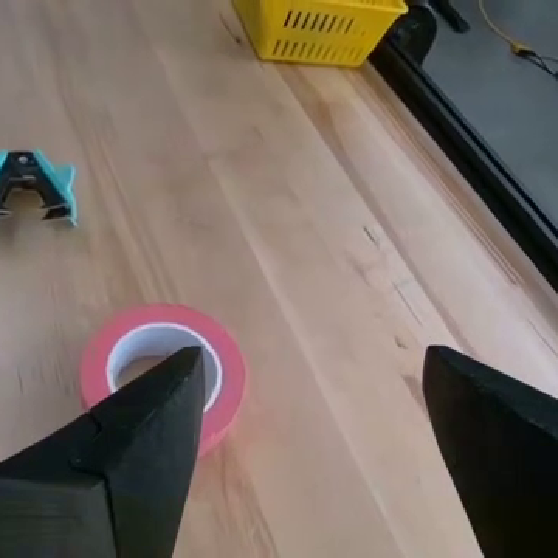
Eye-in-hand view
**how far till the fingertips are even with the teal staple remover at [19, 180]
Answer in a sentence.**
The teal staple remover at [19, 180] lies ahead of the gripper tips, along the gripper axis, by 14.0 centimetres.

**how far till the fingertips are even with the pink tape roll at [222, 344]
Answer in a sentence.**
The pink tape roll at [222, 344] lies ahead of the gripper tips, along the gripper axis, by 8.9 centimetres.

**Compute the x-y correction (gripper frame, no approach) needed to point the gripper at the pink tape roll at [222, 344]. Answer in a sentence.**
The alignment correction needed for the pink tape roll at [222, 344] in gripper coordinates is 3.3 centimetres to the left and 4.3 centimetres down.

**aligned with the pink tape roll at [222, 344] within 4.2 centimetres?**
no

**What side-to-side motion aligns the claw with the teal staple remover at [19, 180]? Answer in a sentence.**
Lining my fingers up with the teal staple remover at [19, 180] takes a sideways move of 13.1 centimetres to the left.

